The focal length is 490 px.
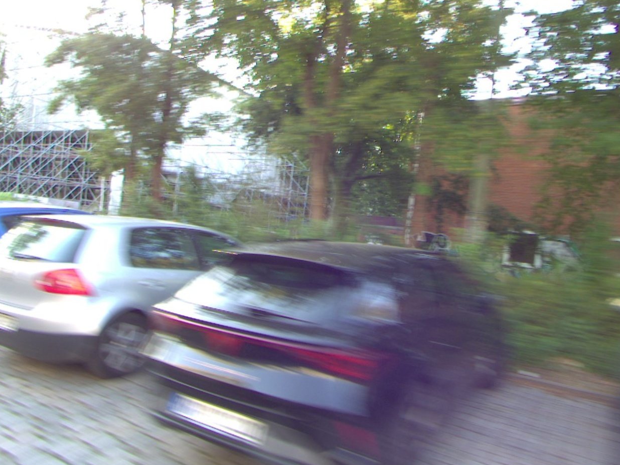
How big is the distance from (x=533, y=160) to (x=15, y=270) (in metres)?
6.49

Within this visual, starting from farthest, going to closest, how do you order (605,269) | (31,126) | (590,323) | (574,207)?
(31,126) > (574,207) > (605,269) > (590,323)

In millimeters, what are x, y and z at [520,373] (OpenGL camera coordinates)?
(2548, -1648, -5923)

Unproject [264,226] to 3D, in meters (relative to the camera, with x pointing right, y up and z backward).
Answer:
(-0.88, 0.10, -9.46)

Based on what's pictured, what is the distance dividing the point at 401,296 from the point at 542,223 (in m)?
16.7

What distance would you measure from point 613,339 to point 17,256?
6958 mm

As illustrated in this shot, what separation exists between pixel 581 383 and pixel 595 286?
1.74 metres

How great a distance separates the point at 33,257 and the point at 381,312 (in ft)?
10.7

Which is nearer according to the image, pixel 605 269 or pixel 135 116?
pixel 605 269

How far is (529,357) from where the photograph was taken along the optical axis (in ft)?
19.8

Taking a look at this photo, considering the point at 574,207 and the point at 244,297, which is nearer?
the point at 244,297

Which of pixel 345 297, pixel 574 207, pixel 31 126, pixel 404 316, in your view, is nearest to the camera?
pixel 345 297

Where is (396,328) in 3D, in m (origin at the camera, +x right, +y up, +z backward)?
(0.50, -0.54, -2.86)

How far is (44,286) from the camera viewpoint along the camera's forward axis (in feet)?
14.1

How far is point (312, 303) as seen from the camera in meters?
2.61

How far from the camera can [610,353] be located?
609 centimetres

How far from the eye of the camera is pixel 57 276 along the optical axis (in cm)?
418

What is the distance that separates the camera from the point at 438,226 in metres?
21.3

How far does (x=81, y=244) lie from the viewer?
4.47m

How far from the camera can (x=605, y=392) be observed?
17.8 ft

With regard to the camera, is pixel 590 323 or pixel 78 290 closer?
pixel 78 290

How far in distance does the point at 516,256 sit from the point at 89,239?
69.3 ft

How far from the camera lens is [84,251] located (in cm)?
434
